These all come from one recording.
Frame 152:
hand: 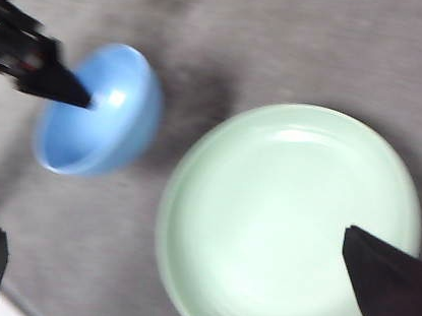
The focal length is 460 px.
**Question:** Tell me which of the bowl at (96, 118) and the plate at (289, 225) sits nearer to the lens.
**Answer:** The plate is closer.

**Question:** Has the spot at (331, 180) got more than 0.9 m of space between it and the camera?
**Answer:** No

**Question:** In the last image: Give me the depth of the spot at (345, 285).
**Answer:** The depth is 0.346 m.

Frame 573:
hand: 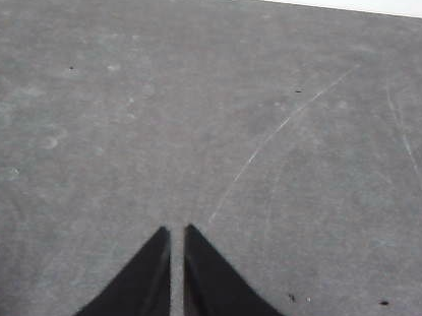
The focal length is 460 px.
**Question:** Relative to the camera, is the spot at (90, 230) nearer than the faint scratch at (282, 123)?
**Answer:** Yes

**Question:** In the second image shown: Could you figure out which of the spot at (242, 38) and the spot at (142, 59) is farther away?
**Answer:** I'd go with the spot at (242, 38).

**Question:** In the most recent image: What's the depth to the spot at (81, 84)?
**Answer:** Approximately 0.414 m.

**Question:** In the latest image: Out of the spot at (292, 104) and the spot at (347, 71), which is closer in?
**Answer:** The spot at (292, 104) is closest.

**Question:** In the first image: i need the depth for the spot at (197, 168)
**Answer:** The depth is 0.412 m.

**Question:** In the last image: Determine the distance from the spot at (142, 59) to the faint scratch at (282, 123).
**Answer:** Approximately 0.167 m.

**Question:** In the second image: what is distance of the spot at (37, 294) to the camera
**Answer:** It's 0.236 m away.

